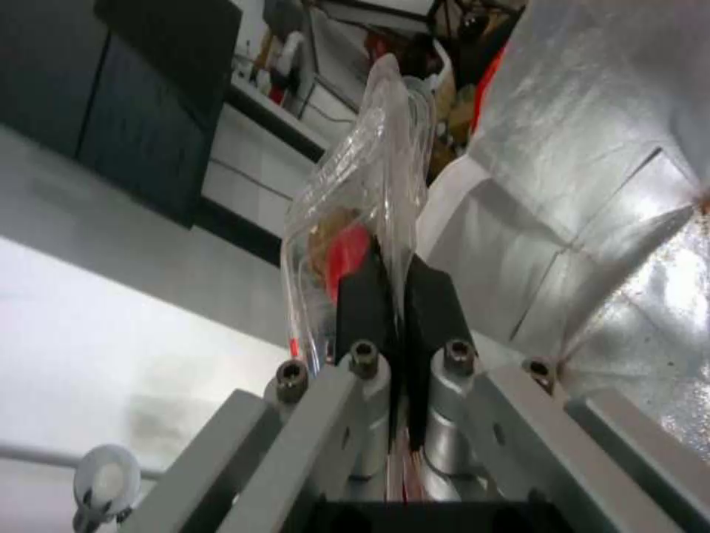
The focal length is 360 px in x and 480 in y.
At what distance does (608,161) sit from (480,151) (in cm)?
11.5

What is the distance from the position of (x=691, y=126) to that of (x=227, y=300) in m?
0.808

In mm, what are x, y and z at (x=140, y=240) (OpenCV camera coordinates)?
(-461, -39, 761)

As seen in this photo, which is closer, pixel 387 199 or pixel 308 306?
pixel 387 199

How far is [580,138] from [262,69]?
2.188m

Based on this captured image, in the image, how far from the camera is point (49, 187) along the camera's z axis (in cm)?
68.7

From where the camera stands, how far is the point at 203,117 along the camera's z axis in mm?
761

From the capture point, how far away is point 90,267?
2.197 ft

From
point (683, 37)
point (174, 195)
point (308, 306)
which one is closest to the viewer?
point (308, 306)

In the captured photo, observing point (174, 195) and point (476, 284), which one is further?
point (174, 195)

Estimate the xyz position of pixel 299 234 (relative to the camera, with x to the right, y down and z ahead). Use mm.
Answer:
(-25, -11, 163)

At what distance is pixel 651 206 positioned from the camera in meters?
0.335

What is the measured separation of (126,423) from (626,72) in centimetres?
110.4

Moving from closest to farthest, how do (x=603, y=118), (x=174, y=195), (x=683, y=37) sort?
(x=683, y=37)
(x=603, y=118)
(x=174, y=195)

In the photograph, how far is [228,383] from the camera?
89.9 centimetres

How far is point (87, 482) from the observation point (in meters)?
0.749

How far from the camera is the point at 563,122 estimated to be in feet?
0.894

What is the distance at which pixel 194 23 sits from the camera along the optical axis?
94.0cm

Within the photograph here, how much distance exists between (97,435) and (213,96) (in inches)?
28.34

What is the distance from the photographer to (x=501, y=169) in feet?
0.947

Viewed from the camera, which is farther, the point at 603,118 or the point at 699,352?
the point at 699,352

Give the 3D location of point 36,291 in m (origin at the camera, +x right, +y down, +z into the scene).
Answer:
(-0.597, 0.037, 0.661)

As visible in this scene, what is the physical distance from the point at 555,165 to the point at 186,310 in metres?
0.714
